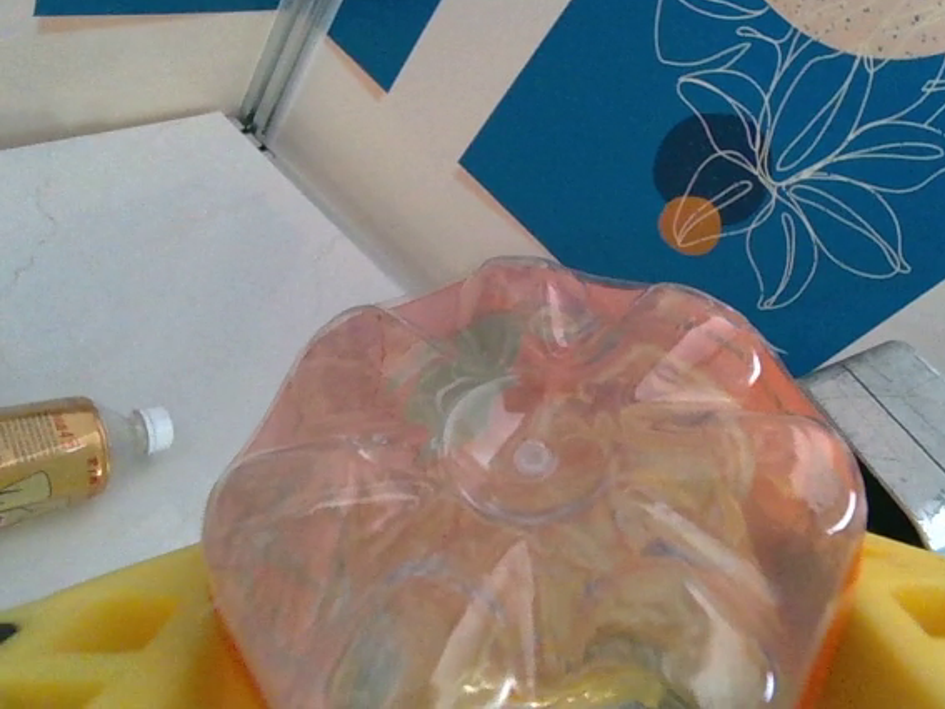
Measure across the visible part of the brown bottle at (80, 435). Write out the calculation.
Physical span ≈ 6.2 cm
Endpoints: (75, 398), (90, 497)
Apparent span = √((90 - 75)² + (497 - 398)²) = 100 px
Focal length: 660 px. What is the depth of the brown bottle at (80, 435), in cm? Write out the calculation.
Distance from the camera = focal length · physical span / apparent span = 660 · 6.2 / 100 = 40.9 cm
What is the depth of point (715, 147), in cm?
60.4
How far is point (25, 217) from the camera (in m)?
0.526
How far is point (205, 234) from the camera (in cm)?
62.2
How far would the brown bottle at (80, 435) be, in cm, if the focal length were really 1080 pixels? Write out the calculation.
Distance from the camera = focal length · physical span / apparent span = 1080 · 6.2 / 100 = 67.0 cm
